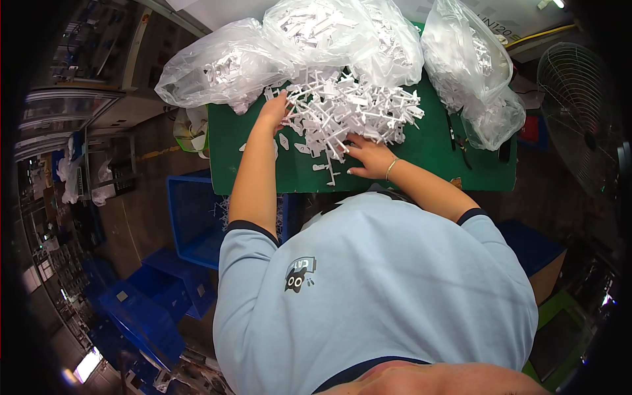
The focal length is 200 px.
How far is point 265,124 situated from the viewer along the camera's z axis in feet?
1.297

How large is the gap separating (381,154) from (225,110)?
510 millimetres

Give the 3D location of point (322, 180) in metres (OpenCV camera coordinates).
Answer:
(-0.002, -0.039, 0.601)

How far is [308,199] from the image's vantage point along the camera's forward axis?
1.344m

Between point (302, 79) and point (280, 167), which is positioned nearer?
point (302, 79)

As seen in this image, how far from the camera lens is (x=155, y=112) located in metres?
1.190

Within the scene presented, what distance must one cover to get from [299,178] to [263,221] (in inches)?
10.84

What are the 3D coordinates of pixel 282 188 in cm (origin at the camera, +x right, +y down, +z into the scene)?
(-12.8, -1.5, 63.0)

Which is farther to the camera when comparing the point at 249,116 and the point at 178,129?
the point at 178,129

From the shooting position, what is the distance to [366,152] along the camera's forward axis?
1.569 ft

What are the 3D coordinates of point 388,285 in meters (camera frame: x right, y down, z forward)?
(0.071, 0.099, 0.193)

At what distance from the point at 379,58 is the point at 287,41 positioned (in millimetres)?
209

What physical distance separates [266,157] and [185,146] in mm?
594

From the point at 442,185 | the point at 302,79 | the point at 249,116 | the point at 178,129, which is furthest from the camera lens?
the point at 178,129

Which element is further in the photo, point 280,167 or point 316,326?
point 280,167

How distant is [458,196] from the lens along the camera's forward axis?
338mm

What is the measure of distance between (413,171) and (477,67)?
312mm

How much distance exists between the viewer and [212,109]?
0.579 m

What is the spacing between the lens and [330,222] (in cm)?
28.8

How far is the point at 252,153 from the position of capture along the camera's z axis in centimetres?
38.3

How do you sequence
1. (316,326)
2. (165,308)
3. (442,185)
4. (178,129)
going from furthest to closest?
(165,308) > (178,129) > (442,185) > (316,326)

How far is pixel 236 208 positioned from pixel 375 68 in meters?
0.397

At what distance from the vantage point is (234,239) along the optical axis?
0.307 meters
